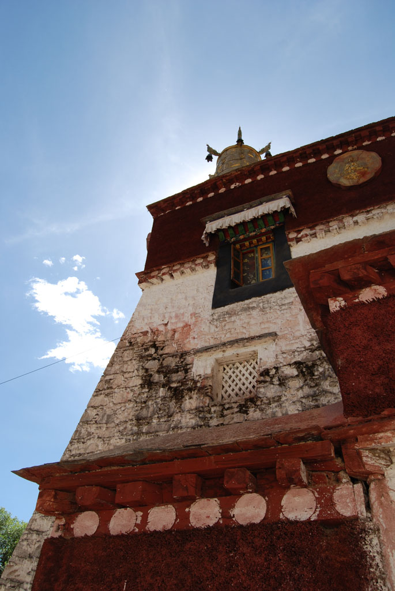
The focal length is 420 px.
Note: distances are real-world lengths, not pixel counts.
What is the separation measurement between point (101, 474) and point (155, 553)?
887mm

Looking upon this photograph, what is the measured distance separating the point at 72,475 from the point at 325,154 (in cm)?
969

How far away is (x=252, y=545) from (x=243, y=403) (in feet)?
9.81

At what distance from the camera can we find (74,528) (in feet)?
14.7

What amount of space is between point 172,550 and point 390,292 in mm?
3144

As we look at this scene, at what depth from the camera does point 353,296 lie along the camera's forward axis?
13.5 ft

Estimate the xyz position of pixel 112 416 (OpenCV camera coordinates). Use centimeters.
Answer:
(-148, 212, 727)

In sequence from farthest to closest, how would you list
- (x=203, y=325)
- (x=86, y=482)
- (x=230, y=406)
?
1. (x=203, y=325)
2. (x=230, y=406)
3. (x=86, y=482)

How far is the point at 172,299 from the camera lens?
9.35 metres

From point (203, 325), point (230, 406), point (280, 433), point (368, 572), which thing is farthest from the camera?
point (203, 325)

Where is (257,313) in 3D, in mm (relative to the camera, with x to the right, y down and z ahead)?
(1136, 344, 7906)

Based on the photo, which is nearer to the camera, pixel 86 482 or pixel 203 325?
pixel 86 482

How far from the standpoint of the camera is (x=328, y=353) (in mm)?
4660

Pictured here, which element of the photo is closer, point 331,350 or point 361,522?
point 361,522

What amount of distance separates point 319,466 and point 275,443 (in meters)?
0.43

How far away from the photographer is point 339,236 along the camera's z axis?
8648mm

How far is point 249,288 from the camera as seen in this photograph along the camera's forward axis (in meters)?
8.59

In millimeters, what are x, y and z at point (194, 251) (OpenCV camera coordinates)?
(-71, -1088, 10289)

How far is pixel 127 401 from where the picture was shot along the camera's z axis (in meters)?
7.43

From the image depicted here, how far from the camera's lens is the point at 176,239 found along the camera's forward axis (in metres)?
11.0

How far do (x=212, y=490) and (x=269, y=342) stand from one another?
3532mm

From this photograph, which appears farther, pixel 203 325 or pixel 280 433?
pixel 203 325

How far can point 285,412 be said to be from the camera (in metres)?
6.04
